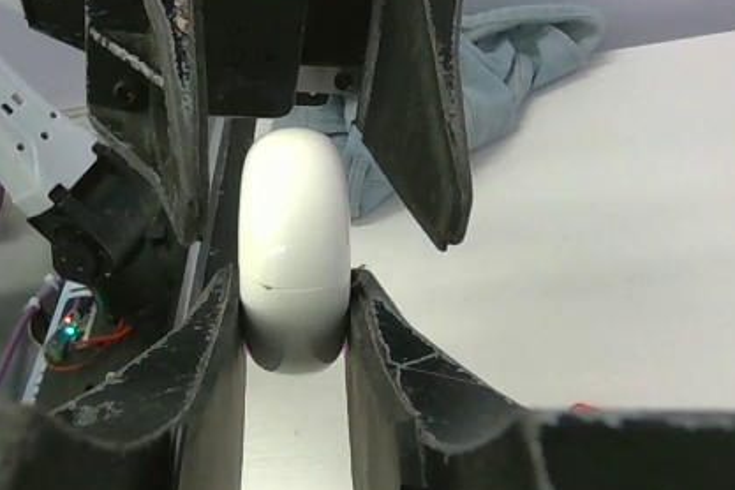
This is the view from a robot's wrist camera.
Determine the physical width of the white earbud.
About 0.8 inches.
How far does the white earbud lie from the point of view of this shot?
About 4.7 inches.
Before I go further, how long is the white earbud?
About 1.9 inches.
